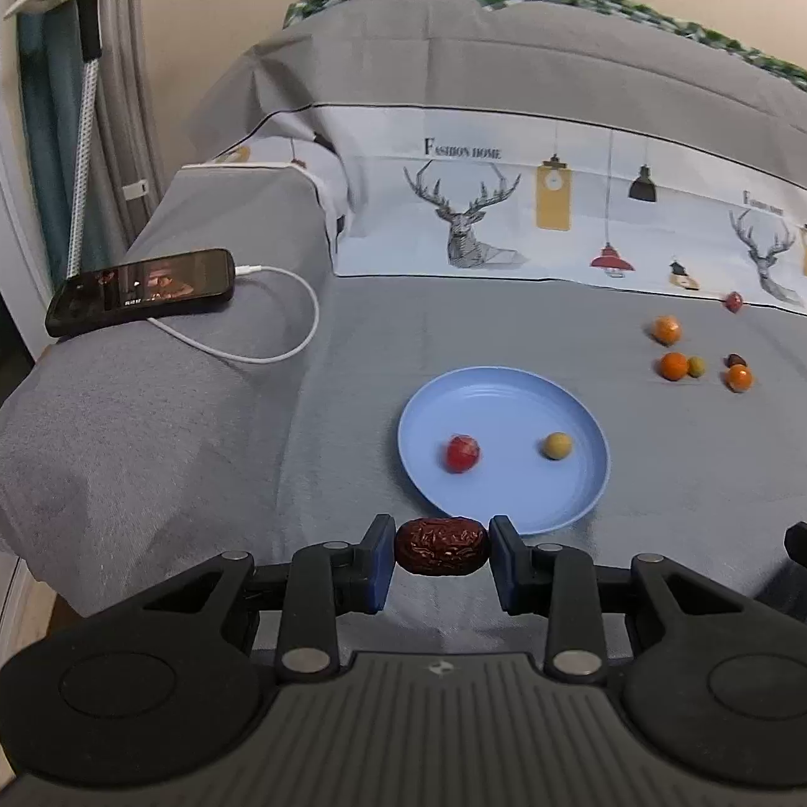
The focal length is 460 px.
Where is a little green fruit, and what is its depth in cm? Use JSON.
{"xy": [698, 367], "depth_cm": 54.1}
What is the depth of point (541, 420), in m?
0.463
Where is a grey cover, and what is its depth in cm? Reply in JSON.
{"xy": [179, 435], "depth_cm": 25.6}
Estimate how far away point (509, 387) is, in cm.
48.6
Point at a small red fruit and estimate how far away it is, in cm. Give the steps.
Pixel: (462, 452)
Edge pixels: (462, 435), (462, 473)
Span in the image = 473 - 435 = 38 px
Physical span ≈ 3.4 cm
Depth = focal length · physical span / span in the image = 460 · 3.4 / 38 = 41.2 cm
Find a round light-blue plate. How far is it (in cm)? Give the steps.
Pixel: (521, 497)
Edge pixels: (400, 418), (607, 477)
Span in the image = √((607 - 400)² + (477 - 418)²) = 215 px
Physical span ≈ 20.1 cm
Depth = focal length · physical span / span in the image = 460 · 20.1 / 215 = 43.0 cm
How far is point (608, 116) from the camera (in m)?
0.629
